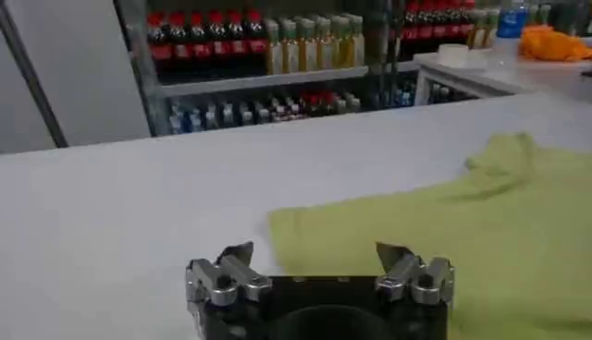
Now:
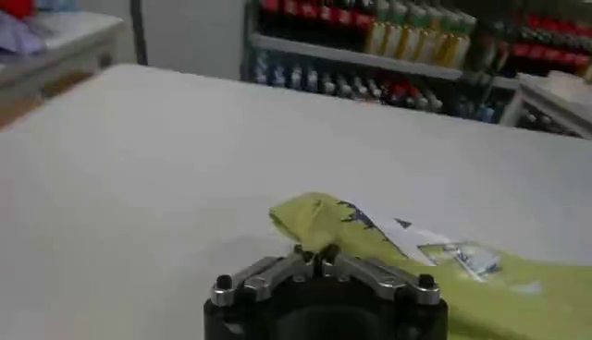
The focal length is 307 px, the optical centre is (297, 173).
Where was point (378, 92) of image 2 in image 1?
[296, 108]
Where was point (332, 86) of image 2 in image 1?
[249, 114]
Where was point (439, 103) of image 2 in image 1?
[357, 101]
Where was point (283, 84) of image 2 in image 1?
[200, 126]
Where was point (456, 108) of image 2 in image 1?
[373, 101]
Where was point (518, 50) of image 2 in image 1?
[409, 34]
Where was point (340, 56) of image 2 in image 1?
[247, 84]
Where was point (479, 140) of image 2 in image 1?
[363, 132]
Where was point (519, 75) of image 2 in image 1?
[415, 56]
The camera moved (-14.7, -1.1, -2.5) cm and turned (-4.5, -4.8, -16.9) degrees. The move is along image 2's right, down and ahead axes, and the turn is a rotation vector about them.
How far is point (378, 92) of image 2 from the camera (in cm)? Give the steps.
In image 1: (296, 108)
Lens distortion: small
Without the rotation = (296, 108) rotated by (4.5, 4.8, 16.9) degrees = (345, 89)
Disparity in x = 345 - 378 = -33 px
Pixels from centre = 345 - 297 = 48 px
Depth = (focal length * move right - pixels from centre * move ahead) / disparity = (307 * (-14.7) - 48 * (-2.5)) / (-33) = (-4512.9 - (-120)) / (-33) = -4392.9 / (-33) = 133.1 cm
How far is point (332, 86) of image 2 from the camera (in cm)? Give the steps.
In image 1: (249, 114)
Lens distortion: small
Without the rotation = (249, 114) rotated by (4.5, 4.8, 16.9) degrees = (297, 82)
Disparity in x = 297 - 332 = -35 px
Pixels from centre = 297 - 297 = 0 px
Depth = (focal length * move right - pixels from centre * move ahead) / disparity = (307 * (-14.7) - 0 * (-2.5)) / (-35) = (-4512.9 - 0) / (-35) = -4512.9 / (-35) = 128.9 cm
